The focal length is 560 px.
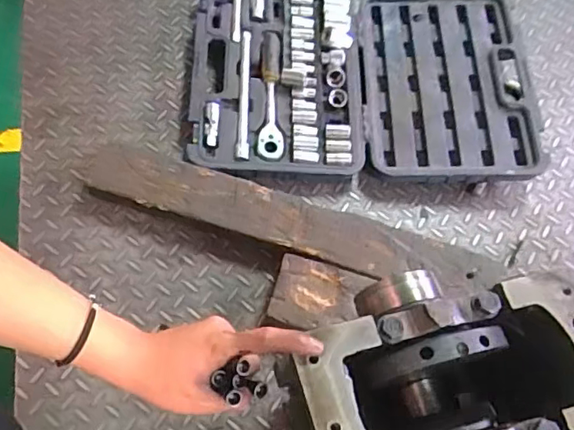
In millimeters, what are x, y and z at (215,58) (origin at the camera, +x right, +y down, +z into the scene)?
(-126, -275, 983)

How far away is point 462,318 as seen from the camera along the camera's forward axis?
0.486 meters

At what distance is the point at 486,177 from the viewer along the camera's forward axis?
2.967 ft

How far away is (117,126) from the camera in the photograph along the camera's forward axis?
0.920 meters

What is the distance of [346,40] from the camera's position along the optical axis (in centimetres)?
99.7

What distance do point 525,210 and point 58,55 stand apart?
836 millimetres

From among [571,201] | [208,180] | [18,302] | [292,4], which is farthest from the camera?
[292,4]

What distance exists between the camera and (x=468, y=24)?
1.039 m

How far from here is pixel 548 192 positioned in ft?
3.066

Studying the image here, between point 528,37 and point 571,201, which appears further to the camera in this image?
point 528,37

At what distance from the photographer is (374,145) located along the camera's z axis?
91.5 cm

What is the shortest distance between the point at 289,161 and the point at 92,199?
1.021 ft

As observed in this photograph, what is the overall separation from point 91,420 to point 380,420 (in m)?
0.387

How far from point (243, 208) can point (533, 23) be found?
2.300 ft

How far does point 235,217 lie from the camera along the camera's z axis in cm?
81.4

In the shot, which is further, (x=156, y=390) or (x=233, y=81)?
(x=233, y=81)

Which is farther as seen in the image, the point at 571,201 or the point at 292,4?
the point at 292,4

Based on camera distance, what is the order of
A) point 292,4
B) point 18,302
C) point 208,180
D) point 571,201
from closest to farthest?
point 18,302, point 208,180, point 571,201, point 292,4

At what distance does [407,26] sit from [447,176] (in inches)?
13.05

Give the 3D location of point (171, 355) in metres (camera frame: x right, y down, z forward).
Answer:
(-0.095, 0.116, 0.451)

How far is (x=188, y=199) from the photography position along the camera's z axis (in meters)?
0.814

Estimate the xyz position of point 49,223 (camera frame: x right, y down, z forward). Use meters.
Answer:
(-0.358, 0.013, 0.822)

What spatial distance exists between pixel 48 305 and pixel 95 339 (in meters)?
0.046
